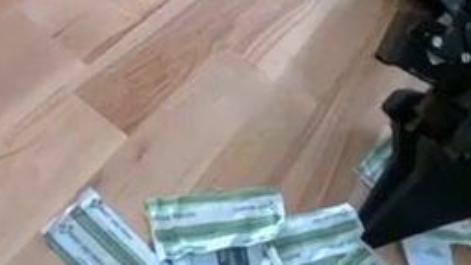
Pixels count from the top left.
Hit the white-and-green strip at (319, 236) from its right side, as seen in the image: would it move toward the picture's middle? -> yes
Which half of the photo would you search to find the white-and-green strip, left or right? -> right
